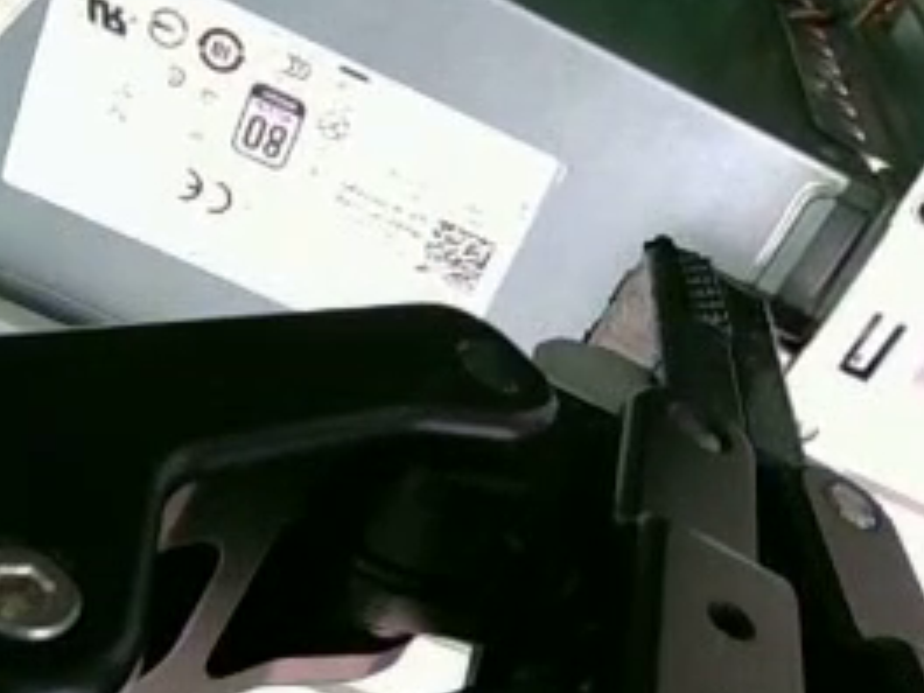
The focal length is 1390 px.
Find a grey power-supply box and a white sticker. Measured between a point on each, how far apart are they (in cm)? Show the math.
Grey power-supply box: at (302, 29), depth ≈ 20.2 cm
White sticker: at (187, 127), depth ≈ 21.0 cm
Gap in the image plane ≈ 2.3 cm
Depth gap = 21.0 - 20.2 = 0.8 cm
Distance = √(gap in the image plane² + depth gap²) = √(2.3² + 0.8²) = 2.4 cm
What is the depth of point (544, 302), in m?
0.223
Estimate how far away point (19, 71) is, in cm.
20.6
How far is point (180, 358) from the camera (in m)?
0.098
